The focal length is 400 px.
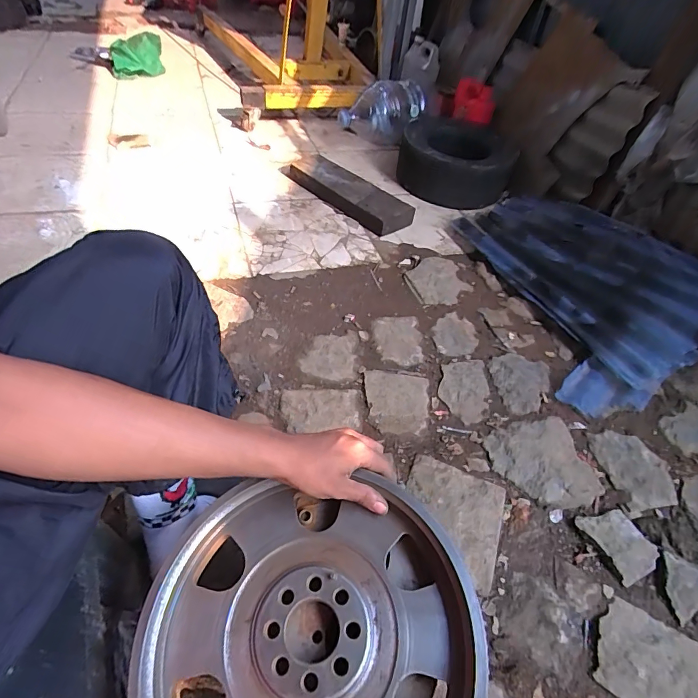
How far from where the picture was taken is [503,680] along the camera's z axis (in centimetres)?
59.5

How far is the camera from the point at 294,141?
1.819 m

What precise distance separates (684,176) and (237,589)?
134.2 cm

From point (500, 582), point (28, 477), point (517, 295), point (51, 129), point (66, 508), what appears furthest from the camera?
point (51, 129)

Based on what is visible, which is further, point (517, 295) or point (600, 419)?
point (517, 295)

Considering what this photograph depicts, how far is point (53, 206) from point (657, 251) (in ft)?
5.803

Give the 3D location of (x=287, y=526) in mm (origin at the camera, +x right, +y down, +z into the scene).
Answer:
(-68, 197, 448)

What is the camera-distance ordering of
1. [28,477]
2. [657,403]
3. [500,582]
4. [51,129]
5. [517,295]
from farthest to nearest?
[51,129], [517,295], [657,403], [500,582], [28,477]

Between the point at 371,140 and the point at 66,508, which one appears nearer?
the point at 66,508

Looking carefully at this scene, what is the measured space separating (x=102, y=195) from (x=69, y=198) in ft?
0.320

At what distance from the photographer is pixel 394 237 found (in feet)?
4.516

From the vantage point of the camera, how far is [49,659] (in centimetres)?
37.7

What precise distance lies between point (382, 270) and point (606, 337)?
62.8 cm

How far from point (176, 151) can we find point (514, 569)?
5.622ft

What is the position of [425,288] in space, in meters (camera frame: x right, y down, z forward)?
(0.225, -0.176, 1.185)

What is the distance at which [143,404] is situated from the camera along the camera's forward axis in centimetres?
34.9

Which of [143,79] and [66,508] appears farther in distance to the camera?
[143,79]

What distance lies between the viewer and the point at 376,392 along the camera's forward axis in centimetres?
89.4

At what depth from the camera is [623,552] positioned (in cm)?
70.2

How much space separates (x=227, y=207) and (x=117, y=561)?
3.737ft

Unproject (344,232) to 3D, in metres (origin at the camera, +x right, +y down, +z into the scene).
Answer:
(-0.015, -0.394, 1.369)

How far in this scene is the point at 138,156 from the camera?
1.496m

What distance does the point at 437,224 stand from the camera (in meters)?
1.457
